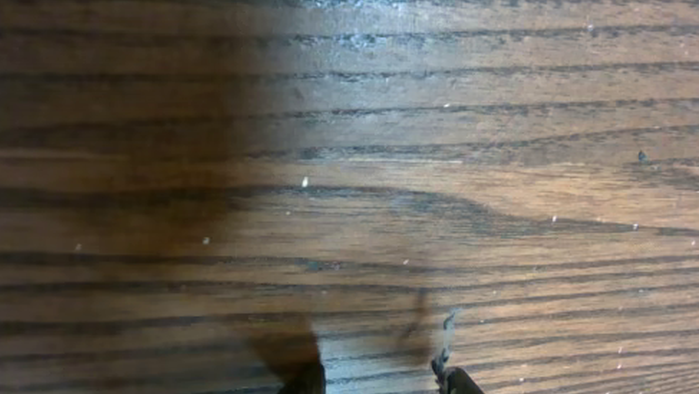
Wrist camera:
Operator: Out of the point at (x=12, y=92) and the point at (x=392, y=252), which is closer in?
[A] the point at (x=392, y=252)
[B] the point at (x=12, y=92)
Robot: [B]
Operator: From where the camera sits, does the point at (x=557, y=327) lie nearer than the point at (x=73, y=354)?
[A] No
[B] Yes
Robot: [A]
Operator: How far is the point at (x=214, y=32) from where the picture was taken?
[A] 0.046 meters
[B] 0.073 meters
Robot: [B]
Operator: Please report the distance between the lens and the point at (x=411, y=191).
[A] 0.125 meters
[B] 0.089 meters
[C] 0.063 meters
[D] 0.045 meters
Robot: [B]
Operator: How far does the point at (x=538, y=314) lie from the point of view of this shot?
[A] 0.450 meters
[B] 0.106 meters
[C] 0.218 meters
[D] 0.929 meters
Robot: [B]
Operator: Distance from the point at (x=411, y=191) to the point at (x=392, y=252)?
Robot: 0.013 meters.
